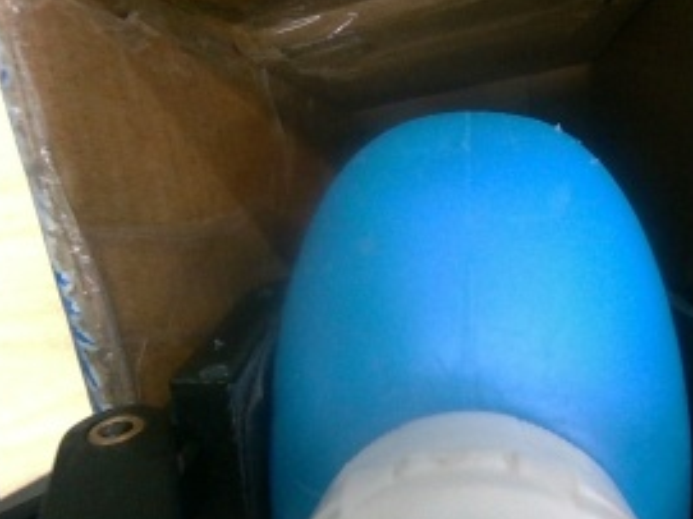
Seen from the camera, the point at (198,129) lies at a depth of 0.100 meters.
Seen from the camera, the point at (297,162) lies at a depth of 0.143 meters.
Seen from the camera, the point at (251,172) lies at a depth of 0.118 meters.
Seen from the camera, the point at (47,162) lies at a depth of 0.067 meters.
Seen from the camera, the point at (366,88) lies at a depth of 0.174 meters.
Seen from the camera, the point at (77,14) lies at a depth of 0.076 meters.
